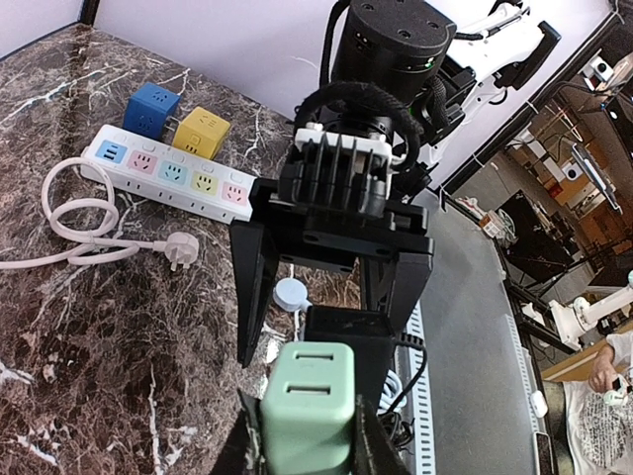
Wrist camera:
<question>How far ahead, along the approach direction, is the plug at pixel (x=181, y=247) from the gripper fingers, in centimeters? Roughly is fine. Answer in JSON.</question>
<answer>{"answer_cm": 24}</answer>
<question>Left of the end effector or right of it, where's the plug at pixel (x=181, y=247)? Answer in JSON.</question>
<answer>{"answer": "left"}</answer>
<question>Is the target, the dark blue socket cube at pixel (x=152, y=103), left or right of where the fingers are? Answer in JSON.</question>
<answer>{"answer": "left"}</answer>
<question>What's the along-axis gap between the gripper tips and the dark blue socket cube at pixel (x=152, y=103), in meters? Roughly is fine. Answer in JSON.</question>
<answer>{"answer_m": 0.38}</answer>
